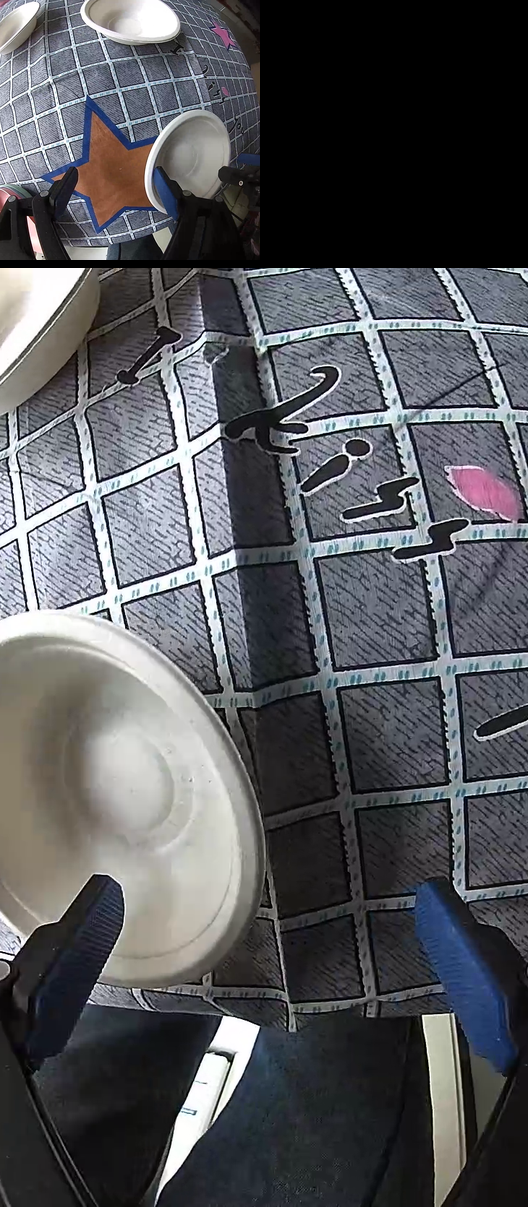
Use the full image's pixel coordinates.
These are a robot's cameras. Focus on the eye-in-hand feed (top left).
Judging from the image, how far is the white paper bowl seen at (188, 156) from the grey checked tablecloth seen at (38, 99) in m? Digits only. 0.211
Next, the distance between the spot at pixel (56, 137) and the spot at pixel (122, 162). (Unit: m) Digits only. 0.088
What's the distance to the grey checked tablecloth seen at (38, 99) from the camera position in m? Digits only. 0.121
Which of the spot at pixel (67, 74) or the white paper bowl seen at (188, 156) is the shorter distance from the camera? spot at pixel (67, 74)
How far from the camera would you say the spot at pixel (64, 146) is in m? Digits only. 0.133
